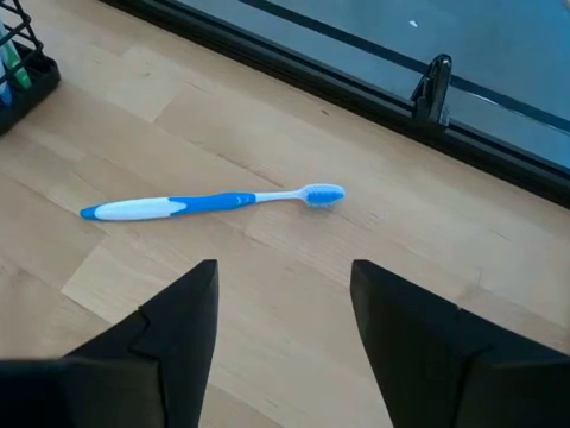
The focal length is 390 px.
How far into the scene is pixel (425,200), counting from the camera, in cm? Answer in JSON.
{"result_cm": 30.1}
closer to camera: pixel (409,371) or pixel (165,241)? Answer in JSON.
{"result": "pixel (409,371)"}
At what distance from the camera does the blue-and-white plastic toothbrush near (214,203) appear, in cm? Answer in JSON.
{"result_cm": 26.3}
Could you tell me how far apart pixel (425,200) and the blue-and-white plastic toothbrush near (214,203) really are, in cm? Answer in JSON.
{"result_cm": 16.0}
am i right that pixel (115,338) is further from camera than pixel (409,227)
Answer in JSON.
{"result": false}
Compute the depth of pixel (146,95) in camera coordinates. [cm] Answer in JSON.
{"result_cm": 30.8}
